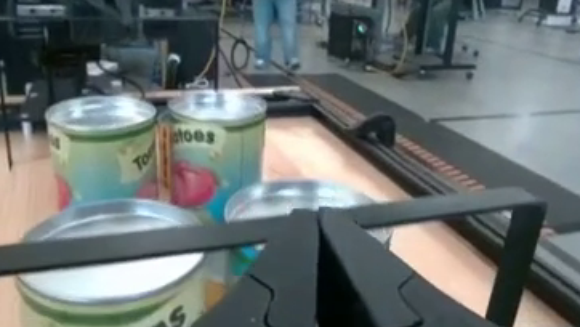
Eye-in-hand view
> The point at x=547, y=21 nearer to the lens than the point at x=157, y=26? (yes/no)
no
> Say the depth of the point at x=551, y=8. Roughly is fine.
From the viewpoint of this photo, the point at x=551, y=8 is 18 feet away.
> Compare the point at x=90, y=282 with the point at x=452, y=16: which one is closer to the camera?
For the point at x=90, y=282 versus the point at x=452, y=16, closer to the camera is the point at x=90, y=282.
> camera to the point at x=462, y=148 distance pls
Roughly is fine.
The point at x=462, y=148 sits 12 feet from the camera.
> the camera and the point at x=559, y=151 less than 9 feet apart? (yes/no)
no
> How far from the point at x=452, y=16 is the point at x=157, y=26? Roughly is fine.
The 3D distance between the point at x=157, y=26 and the point at x=452, y=16 comes to 16 feet.
